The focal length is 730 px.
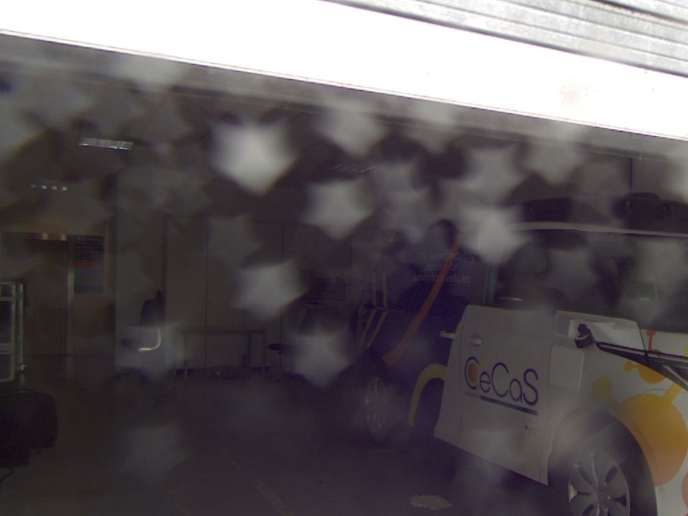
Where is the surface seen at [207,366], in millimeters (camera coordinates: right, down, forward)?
(-1994, 1563, 11126)

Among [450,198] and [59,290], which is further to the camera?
[59,290]

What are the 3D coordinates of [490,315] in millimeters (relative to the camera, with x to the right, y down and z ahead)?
(970, 366, 4714)

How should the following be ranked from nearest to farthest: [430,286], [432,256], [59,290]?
1. [432,256]
2. [430,286]
3. [59,290]

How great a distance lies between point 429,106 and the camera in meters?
1.10

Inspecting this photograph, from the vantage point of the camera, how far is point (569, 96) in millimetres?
1162

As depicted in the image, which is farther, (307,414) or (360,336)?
(307,414)

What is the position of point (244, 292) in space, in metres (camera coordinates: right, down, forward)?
(-1.57, 0.55, 12.00)

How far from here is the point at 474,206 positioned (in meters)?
1.07

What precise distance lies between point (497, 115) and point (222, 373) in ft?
33.8

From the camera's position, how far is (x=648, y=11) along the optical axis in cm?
122

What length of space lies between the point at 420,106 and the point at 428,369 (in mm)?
4552

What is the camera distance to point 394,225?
107cm

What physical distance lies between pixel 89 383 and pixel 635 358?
12848 mm

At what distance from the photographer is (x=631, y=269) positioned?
371 centimetres

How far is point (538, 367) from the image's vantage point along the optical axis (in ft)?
13.7

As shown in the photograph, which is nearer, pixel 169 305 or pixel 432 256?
pixel 432 256

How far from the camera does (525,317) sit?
14.4 ft

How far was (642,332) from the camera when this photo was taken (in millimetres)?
3539

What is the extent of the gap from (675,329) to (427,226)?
2906 mm

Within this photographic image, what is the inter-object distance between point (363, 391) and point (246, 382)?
5589mm

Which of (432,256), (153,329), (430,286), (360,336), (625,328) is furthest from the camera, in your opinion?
(153,329)

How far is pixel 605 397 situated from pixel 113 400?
9.47m
